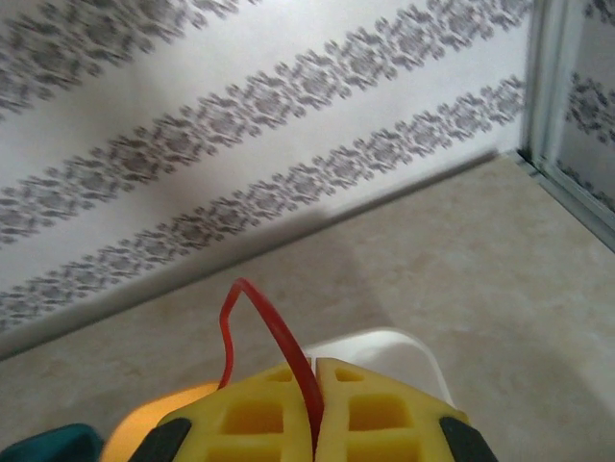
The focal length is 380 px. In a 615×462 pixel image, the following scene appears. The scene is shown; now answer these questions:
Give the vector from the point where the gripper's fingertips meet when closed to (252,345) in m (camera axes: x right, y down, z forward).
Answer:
(-0.070, 0.103, 0.382)

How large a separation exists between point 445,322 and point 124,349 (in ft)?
1.438

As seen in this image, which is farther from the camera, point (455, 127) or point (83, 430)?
point (455, 127)

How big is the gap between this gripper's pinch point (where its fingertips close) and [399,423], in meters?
0.030

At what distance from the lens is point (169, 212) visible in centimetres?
51.8

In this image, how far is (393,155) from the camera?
532 mm

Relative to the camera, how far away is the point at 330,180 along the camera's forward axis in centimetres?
53.8

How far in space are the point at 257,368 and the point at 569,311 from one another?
34.3 centimetres

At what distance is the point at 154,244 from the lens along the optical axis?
21.60 inches

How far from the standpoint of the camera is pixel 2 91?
37.9cm

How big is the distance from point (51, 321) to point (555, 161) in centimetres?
81.4

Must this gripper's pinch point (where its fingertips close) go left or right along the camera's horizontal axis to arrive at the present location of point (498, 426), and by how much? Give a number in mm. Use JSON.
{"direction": "right", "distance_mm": 170}

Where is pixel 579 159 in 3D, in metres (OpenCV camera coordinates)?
(0.364, -0.101, 0.500)

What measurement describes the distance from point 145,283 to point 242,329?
0.668 ft

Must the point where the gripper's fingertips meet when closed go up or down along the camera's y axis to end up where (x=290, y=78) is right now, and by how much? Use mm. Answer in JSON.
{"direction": "up", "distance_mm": 214}

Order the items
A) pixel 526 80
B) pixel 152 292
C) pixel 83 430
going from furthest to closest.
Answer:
pixel 152 292 > pixel 526 80 > pixel 83 430

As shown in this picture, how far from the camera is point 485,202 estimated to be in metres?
0.500

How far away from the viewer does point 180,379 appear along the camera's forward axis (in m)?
0.476

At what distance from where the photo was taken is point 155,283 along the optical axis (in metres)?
0.597

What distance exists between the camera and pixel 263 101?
1.452 feet

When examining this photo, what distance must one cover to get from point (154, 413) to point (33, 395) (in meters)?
0.281

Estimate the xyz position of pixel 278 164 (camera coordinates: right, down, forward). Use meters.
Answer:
(-0.039, -0.094, 0.503)

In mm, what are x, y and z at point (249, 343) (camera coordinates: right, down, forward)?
(-74, 136, 477)

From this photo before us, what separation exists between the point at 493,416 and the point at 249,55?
0.432 m

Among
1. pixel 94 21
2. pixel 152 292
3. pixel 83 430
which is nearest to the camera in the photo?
pixel 94 21

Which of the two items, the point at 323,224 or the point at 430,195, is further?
the point at 323,224

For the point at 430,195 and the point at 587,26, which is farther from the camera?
the point at 430,195
